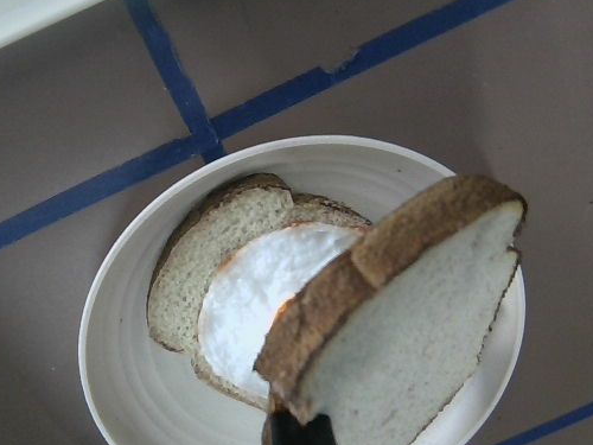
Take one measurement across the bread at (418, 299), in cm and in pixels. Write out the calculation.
Real span ≈ 9.3 cm
Endpoints: (303, 422), (518, 194)
Span in pixels = sqrt((518 - 303)^2 + (422 - 194)^2) = 313 px
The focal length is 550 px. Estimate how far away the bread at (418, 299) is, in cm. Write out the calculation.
Depth = focal length * real span / span in pixels = 550 * 9.3 / 313 = 16.3 cm
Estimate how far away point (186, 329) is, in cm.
24.1
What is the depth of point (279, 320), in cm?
14.7
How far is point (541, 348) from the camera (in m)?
0.293
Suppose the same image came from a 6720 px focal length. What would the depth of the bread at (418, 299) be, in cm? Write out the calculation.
Depth = focal length * real span / span in pixels = 6720 * 9.3 / 313 = 199.7 cm
